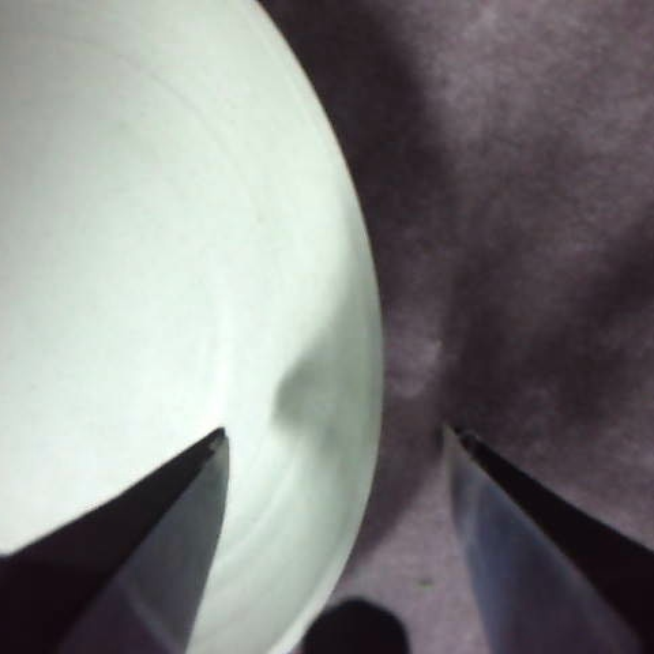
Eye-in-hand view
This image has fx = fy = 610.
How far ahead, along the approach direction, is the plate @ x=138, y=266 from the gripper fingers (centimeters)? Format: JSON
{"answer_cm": 4.1}
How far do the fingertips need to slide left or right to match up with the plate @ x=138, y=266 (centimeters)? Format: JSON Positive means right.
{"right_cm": -5.2}
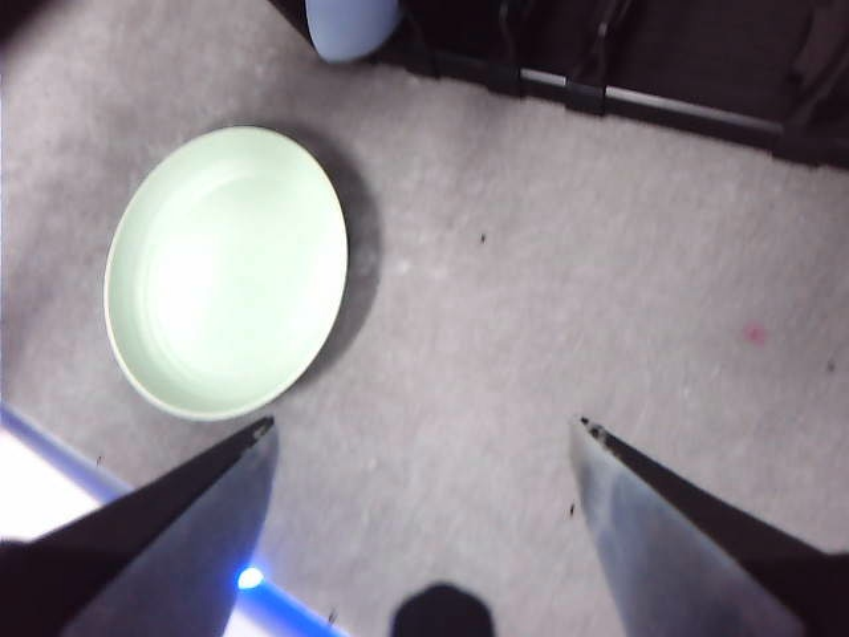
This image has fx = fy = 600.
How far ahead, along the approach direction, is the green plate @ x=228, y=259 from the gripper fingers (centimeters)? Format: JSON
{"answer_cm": 32.0}
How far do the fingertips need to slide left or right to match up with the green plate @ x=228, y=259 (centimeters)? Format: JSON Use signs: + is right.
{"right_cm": -15.1}
